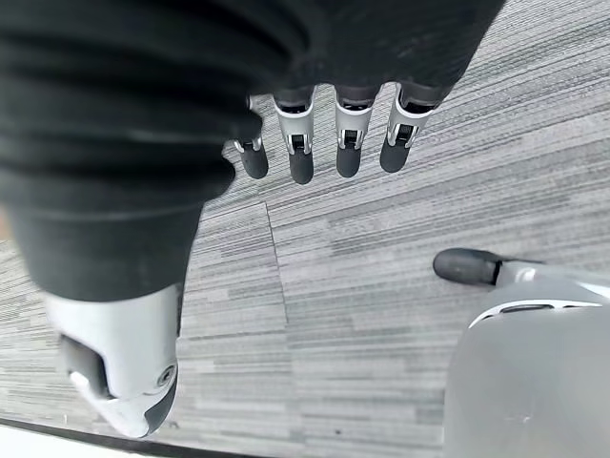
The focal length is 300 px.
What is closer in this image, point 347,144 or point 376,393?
point 347,144

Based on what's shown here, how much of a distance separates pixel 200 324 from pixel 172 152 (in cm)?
88.4

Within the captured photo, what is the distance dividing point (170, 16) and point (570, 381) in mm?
226

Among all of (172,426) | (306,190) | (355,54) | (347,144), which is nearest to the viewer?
(355,54)

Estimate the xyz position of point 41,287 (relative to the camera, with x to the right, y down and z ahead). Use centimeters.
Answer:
(-5.2, 1.0, 6.4)

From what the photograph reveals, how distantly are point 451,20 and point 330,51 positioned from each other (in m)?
0.028

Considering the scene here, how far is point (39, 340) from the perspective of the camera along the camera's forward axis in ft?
4.479

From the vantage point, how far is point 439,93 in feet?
0.354

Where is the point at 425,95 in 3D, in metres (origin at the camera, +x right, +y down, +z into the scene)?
(0.050, -0.054, 0.111)

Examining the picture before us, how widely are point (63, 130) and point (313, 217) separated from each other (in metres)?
0.646

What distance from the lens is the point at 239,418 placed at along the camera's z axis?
2.696 feet

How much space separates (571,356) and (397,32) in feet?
0.662

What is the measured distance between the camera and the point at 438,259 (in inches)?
22.22

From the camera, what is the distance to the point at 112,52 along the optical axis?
0.148 ft

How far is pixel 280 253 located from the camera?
0.733m

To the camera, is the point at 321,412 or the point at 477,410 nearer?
the point at 477,410

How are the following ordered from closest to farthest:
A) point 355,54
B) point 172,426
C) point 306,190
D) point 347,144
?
1. point 355,54
2. point 347,144
3. point 306,190
4. point 172,426

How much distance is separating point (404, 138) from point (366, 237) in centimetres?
49.0

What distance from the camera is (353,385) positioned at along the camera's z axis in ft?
2.194

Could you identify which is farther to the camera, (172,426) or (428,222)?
(172,426)

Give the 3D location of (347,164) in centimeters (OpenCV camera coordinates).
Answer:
(3.5, -4.7, 18.1)

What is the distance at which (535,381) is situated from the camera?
0.559ft

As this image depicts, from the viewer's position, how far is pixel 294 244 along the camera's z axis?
71.4cm
